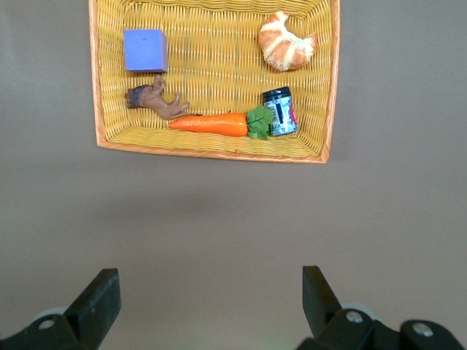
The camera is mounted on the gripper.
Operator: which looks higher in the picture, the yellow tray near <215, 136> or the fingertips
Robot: The yellow tray near <215, 136>.
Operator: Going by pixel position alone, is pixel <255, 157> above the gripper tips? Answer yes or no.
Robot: Yes.
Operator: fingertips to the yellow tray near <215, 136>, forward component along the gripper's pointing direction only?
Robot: 15.9 inches forward.
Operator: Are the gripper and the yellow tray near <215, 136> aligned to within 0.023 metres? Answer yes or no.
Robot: no
